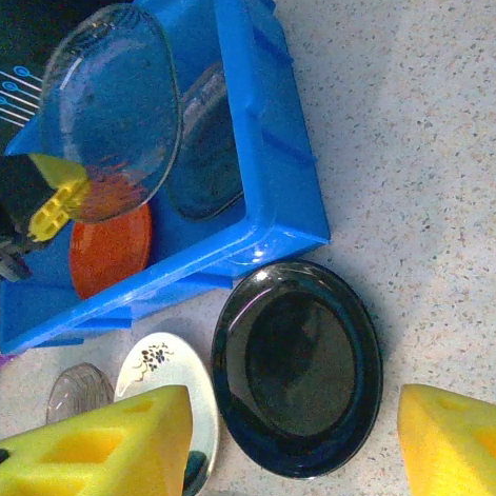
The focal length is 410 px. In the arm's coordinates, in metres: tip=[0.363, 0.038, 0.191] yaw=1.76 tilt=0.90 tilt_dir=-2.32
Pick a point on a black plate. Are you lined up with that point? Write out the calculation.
Black plate: pixel (297, 364)
Spot straight below the gripper: (481, 368)
Offset right in the image ≈ -0.125 m
Offset up in the image ≈ 0.001 m
Image right, in the arm's axes = (cos(yaw), sin(yaw)) = (cos(1.76), sin(1.76)) = (-0.188, 0.982)
Image up, in the arm's axes = (-sin(yaw), cos(yaw)) = (-0.982, -0.188)
Move = offset right * image right + offset up * image up = -0.125 * (-0.188, 0.982) + 0.001 * (-0.982, -0.188) = (0.023, -0.123) m
Goal = tip + move = (0.363, 0.038) + (0.023, -0.123) = (0.386, -0.085) m
Length of the move = sqrt(0.023^2 + (-0.123)^2) = 0.125 m
Lined up (within 0.02 m)? 0.125 >= 0.02, so no
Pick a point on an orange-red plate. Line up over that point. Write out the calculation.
Orange-red plate: pixel (110, 251)
Spot straight below the gripper: (481, 368)
Offset right in the image ≈ -0.372 m
Offset up in the image ≈ 0.120 m
Image right, in the arm's axes = (cos(yaw), sin(yaw)) = (cos(1.76), sin(1.76)) = (-0.188, 0.982)
Image up, in the arm's axes = (-sin(yaw), cos(yaw)) = (-0.982, -0.188)
Move = offset right * image right + offset up * image up = -0.372 * (-0.188, 0.982) + 0.120 * (-0.982, -0.188) = (-0.048, -0.388) m
Goal = tip + move = (0.363, 0.038) + (-0.048, -0.388) = (0.315, -0.350) m
Length of the move = sqrt((-0.048)^2 + (-0.388)^2) = 0.391 m
Lined up to begin with (within 0.02 m)? 0.391 >= 0.02, so no
